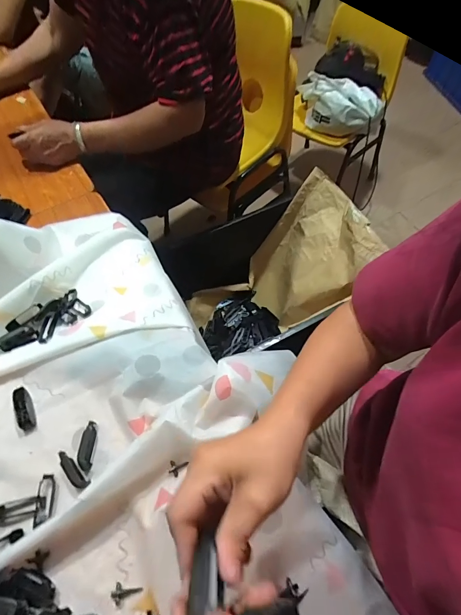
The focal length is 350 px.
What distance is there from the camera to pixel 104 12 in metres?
0.676

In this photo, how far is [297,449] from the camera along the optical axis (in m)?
0.257

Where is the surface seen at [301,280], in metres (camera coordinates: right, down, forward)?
(0.207, -0.077, 1.012)

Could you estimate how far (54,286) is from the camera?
0.534m

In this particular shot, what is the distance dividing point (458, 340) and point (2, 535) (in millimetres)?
490

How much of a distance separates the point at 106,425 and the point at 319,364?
0.283 m

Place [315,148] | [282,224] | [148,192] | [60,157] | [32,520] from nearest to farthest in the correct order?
[32,520] → [60,157] → [148,192] → [282,224] → [315,148]

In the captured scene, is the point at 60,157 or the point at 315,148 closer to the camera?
the point at 60,157

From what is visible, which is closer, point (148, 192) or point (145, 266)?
point (145, 266)

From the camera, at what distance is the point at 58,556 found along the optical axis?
373mm

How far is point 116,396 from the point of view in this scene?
0.454m

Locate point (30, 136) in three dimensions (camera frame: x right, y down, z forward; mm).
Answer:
(-379, -325, 661)

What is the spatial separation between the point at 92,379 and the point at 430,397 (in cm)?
39.4

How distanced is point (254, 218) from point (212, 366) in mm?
655

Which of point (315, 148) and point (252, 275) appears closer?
point (252, 275)

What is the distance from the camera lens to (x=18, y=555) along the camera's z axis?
1.147 ft

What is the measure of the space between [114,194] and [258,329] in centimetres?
57.1

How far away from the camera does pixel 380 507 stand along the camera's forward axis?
0.344 metres

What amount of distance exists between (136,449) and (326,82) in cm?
117.2

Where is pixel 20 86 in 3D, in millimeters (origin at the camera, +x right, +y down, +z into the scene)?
(-542, -570, 899)

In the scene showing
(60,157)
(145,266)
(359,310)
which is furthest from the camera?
(60,157)

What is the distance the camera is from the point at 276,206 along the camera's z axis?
103.0 centimetres

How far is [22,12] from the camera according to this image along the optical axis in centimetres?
112.1
